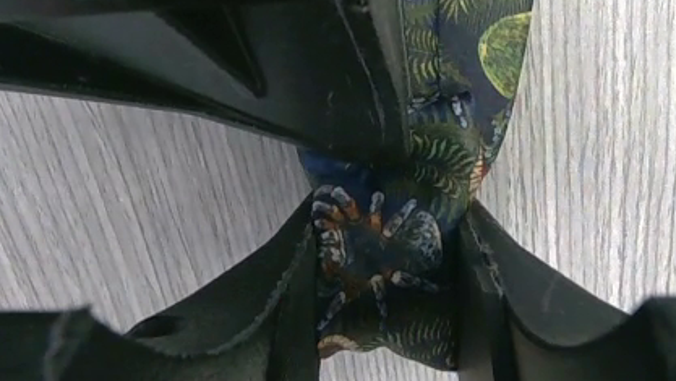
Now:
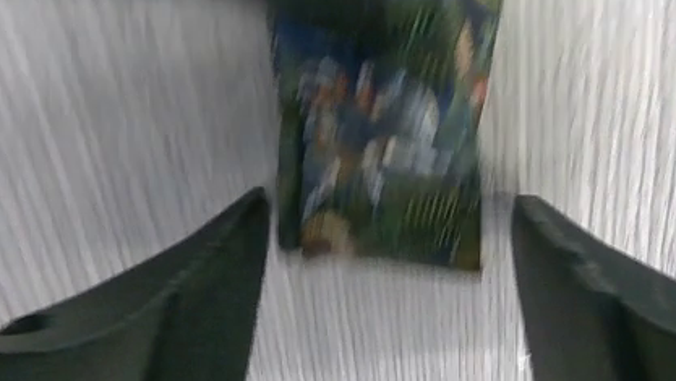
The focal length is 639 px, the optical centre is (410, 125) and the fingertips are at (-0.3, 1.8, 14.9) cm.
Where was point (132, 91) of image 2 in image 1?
[181, 178]
